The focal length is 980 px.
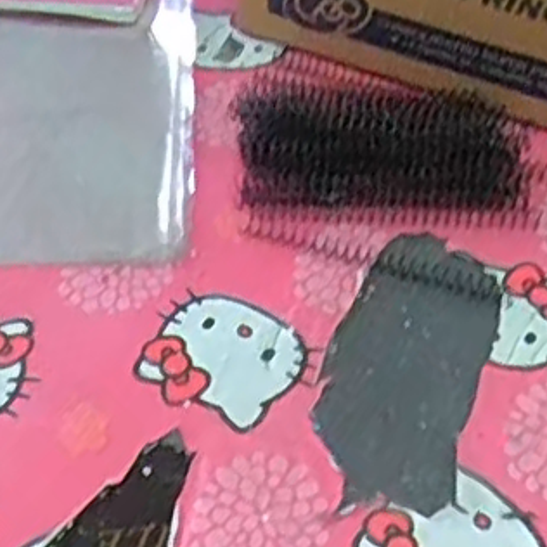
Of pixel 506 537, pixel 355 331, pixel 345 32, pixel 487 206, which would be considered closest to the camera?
pixel 506 537

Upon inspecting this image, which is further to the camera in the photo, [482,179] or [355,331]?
[482,179]

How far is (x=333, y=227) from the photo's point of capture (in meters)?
0.565

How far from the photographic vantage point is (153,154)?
0.597 m

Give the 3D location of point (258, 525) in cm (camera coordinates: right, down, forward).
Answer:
(-0.7, 11.6, 45.0)

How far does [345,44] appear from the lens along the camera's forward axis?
0.653 metres

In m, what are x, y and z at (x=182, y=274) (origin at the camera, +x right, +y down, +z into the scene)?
(-0.051, 0.000, 0.554)

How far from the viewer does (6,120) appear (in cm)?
63.2

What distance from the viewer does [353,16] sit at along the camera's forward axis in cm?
63.3

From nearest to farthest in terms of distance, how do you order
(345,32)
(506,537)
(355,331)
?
(506,537), (355,331), (345,32)

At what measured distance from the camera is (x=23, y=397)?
1.628 ft

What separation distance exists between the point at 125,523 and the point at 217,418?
0.071m

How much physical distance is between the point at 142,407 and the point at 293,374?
7.8cm

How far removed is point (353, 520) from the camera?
0.449 metres

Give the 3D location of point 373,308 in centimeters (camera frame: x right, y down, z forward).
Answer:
(5.4, 1.9, 53.3)

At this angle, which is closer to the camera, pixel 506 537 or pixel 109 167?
pixel 506 537

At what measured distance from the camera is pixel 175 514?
1.487 ft

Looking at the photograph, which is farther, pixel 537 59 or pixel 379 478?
pixel 537 59

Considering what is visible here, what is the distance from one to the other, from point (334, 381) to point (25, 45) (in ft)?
1.156

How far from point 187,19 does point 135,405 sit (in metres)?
0.319

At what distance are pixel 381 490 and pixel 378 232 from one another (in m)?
0.162

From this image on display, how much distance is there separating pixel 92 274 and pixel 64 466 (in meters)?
0.122

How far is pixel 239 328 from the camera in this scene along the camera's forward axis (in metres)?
0.526
